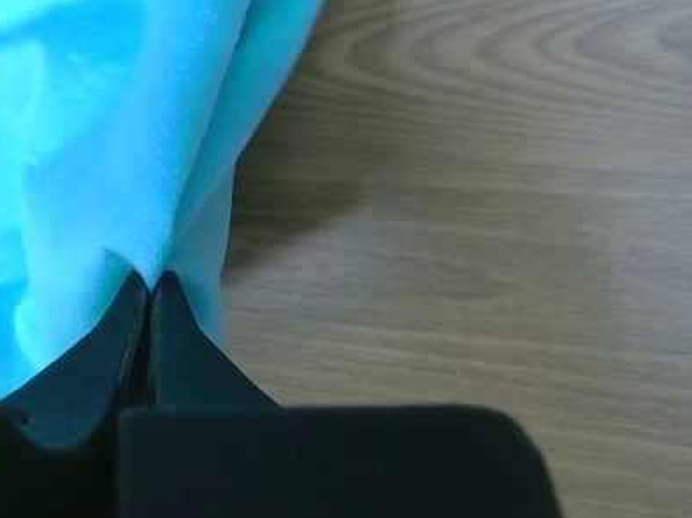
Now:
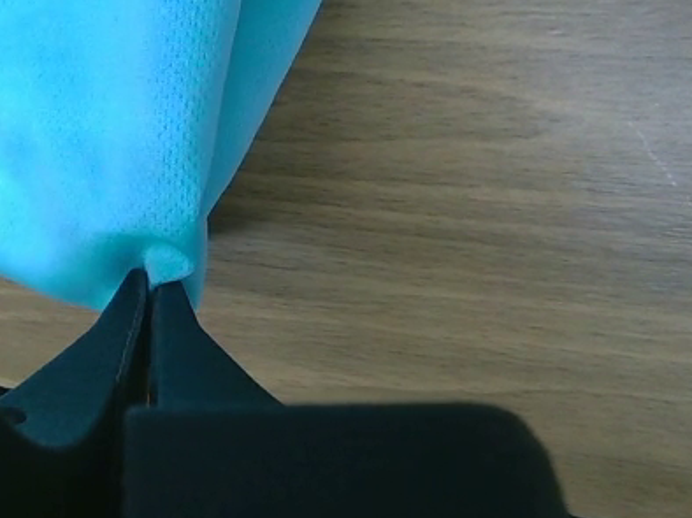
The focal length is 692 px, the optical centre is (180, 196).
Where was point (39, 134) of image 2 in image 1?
hidden
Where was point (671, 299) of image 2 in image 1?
[605, 423]
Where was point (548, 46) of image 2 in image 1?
[493, 235]
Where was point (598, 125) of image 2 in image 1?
[534, 291]
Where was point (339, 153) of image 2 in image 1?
[353, 305]
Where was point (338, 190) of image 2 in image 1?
[353, 332]
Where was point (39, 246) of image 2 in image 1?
hidden
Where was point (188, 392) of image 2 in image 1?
on the gripper
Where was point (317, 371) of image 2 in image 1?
hidden
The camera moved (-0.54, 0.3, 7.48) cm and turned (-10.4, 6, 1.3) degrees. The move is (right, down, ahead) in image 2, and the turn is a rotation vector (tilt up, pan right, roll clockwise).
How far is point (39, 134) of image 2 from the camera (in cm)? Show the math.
Same point in image 1: hidden, so can't triangulate
Estimated depth ≈ 15.6 cm
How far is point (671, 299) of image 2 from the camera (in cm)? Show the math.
Same point in image 1: (605, 423)
Lens distortion: too large to triangulate
Estimated depth ≈ 16.2 cm
